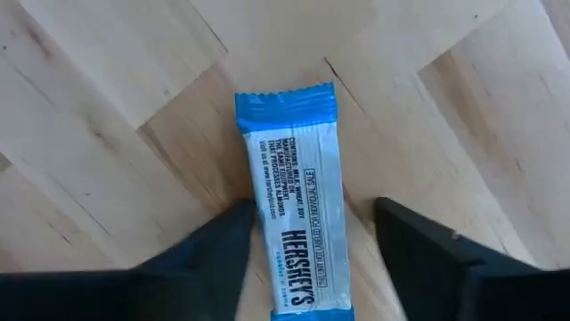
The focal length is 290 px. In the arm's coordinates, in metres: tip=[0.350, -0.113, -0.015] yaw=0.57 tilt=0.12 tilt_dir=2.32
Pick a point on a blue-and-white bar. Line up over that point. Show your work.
Blue-and-white bar: at (297, 227)
Spot straight below the gripper: (318, 210)
Gap right in the image: about -0.008 m
Gap up in the image: about 0.001 m
Image right, in the arm's axes = (cos(yaw), sin(yaw)) = (cos(0.57), sin(0.57)) = (0.842, 0.540)
Image up, in the arm's axes = (-sin(yaw), cos(yaw)) = (-0.540, 0.842)
Move = gap right * image right + gap up * image up = -0.008 * (0.842, 0.540) + 0.001 * (-0.540, 0.842) = (-0.007, -0.003) m
New position = tip + move = (0.350, -0.113) + (-0.007, -0.003) = (0.343, -0.116) m
Distance to move = sqrt((-0.007)^2 + (-0.003)^2) = 0.008 m
Lined up already (within 0.02 m)? 0.008 < 0.02, so yes
